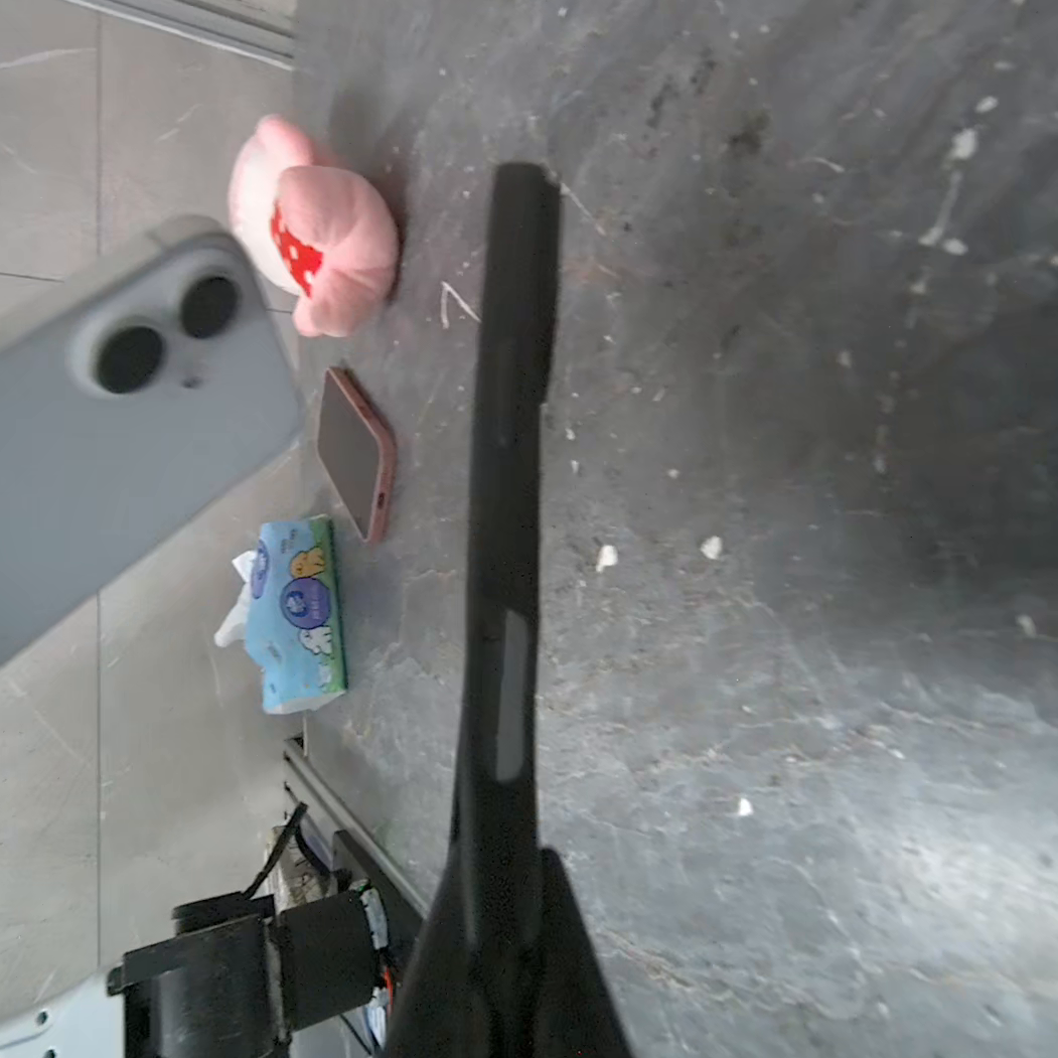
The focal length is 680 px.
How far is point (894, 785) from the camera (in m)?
0.158
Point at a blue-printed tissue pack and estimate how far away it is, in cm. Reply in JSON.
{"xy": [296, 650], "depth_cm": 51.2}
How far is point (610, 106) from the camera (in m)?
0.247
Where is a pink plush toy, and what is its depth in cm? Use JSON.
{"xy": [316, 231], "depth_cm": 38.2}
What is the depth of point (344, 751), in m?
0.536
